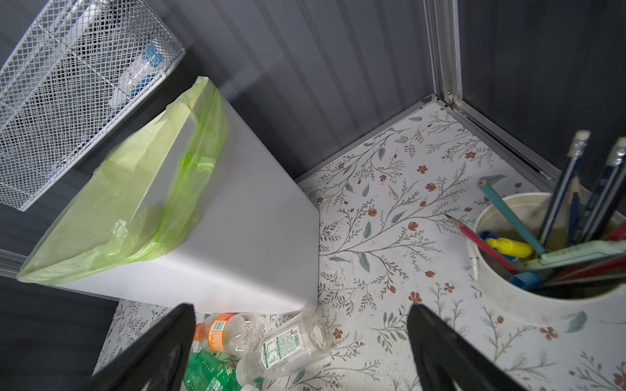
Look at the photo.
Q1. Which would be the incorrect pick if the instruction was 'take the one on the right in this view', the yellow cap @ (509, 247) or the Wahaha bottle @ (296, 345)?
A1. the Wahaha bottle

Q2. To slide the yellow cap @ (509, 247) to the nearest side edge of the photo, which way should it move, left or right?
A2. right

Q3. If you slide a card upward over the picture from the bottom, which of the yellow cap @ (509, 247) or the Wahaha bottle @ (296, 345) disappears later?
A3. the yellow cap

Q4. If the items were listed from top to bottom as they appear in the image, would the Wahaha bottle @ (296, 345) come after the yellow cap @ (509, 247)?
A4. yes

